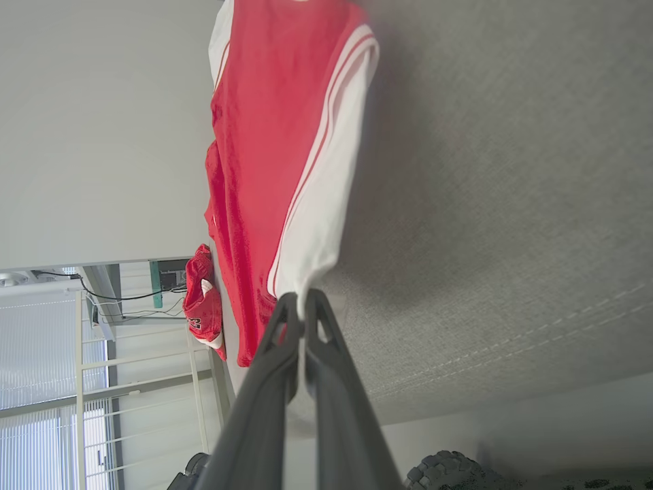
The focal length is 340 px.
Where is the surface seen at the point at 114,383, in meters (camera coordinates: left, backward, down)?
(1.200, -1.783, 0.788)

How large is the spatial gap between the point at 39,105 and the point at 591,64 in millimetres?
898

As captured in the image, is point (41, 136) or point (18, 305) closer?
point (41, 136)

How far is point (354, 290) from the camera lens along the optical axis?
24.0 centimetres

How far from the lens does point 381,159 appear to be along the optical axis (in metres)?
0.185

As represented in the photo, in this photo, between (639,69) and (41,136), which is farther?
(41,136)

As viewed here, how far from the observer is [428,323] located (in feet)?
0.660

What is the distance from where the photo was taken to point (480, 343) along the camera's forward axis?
0.185m

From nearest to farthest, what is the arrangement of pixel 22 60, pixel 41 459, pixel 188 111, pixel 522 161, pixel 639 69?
pixel 639 69
pixel 522 161
pixel 22 60
pixel 188 111
pixel 41 459

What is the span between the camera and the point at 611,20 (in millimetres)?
102

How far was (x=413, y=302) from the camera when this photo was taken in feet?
0.665

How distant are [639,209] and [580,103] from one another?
4.0 centimetres

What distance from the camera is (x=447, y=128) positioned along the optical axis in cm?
15.2

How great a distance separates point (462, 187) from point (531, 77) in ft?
0.159

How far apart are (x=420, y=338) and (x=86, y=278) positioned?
1.234 metres

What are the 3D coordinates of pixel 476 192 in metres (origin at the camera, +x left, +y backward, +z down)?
(-0.065, -0.152, -0.023)

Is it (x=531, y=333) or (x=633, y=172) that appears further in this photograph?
(x=531, y=333)

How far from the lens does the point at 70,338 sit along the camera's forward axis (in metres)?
1.752

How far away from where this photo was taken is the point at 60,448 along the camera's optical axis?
1.598 metres

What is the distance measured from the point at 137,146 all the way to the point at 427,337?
2.842 ft

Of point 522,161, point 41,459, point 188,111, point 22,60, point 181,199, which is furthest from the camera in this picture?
point 41,459

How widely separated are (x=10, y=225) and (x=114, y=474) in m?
1.583

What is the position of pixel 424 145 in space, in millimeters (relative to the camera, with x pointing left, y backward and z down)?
(-46, -163, -47)
